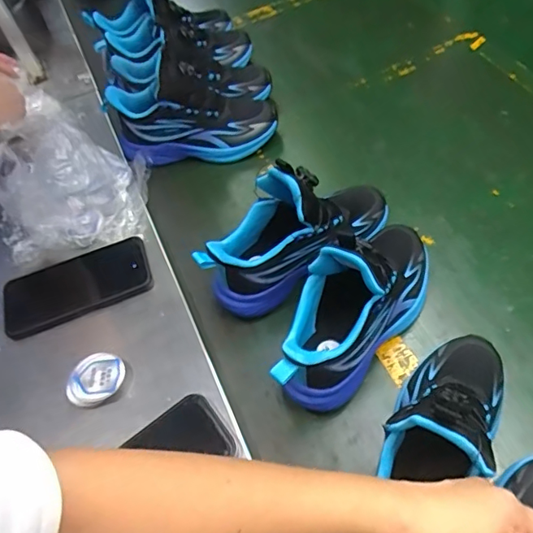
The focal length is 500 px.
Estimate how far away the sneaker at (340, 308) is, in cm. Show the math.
Opposite edges: (413, 229), (282, 390)
True size across the line of sight ≈ 20.8 cm
Size in pixels = √((413 − 282)² + (390 − 229)²) = 208 px
Distance from the camera = focal length × true size ÷ size in pixels = 500 × 20.8 ÷ 208 = 50.0 cm
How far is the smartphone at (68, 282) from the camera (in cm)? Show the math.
Opposite edges: (3, 315), (148, 262)
True size across the line of sight ≈ 18.0 cm
Size in pixels = √((148 − 3)² + (315 − 262)²) = 154 px
Distance from the camera = focal length × true size ÷ size in pixels = 500 × 18.0 ÷ 154 = 58.4 cm
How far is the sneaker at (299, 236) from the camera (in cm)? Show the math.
Opposite edges: (220, 306), (375, 188)
True size across the line of sight ≈ 21.6 cm
Size in pixels = √((375 − 220)² + (306 − 188)²) = 195 px
Distance from the camera = focal length × true size ÷ size in pixels = 500 × 21.6 ÷ 195 = 55.4 cm
